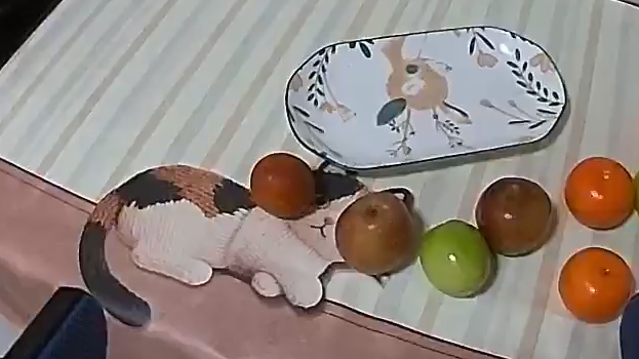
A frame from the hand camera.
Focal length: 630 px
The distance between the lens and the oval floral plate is 63 cm.
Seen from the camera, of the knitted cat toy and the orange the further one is the knitted cat toy.
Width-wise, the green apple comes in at 5 cm.
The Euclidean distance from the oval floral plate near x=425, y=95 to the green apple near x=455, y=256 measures 20 cm.
